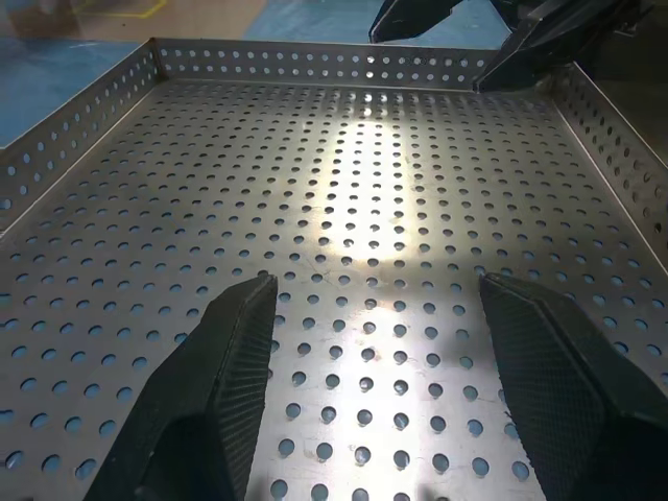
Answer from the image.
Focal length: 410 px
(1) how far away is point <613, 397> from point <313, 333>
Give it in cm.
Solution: 15.5
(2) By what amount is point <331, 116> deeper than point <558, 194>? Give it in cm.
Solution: 8.6
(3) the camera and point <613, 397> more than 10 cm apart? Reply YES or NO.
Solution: NO
